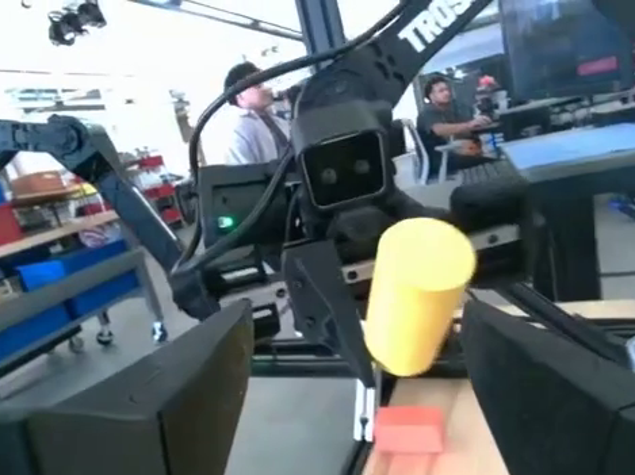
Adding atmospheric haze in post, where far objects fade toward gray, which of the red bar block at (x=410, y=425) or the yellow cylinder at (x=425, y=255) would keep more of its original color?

The yellow cylinder.

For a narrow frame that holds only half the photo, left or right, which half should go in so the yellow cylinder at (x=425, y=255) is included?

Right.

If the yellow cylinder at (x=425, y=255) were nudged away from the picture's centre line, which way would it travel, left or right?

Right.

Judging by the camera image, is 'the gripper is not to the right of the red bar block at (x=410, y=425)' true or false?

True.

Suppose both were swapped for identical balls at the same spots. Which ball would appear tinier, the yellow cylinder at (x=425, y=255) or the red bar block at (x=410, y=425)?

The red bar block.

